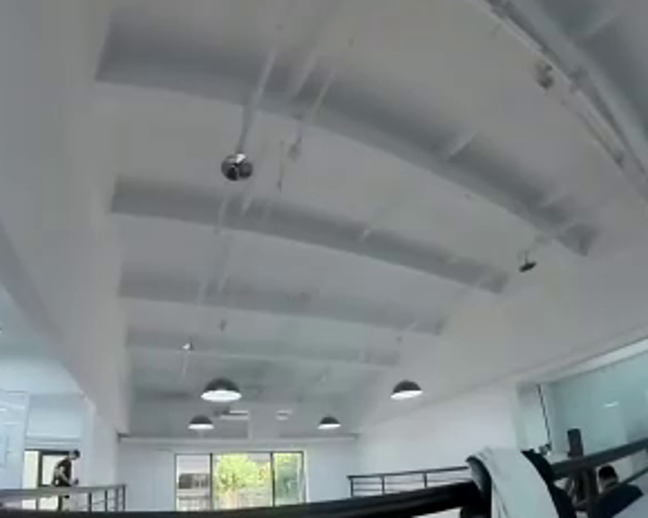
Please tell me the depth of the spot at pixel (x=365, y=315) as seen from the camera. Answer in meters.

5.32 m

between the spot at pixel (x=141, y=206) and the spot at pixel (x=121, y=282) which is further from camera

the spot at pixel (x=121, y=282)

Which is nearer in depth, the spot at pixel (x=465, y=414) or the spot at pixel (x=602, y=461)?

the spot at pixel (x=602, y=461)

distance from camera to the spot at pixel (x=526, y=175) (meters)?

3.40 m

What's the distance from my viewpoint to the spot at pixel (x=405, y=157) (meters)?

2.97 m

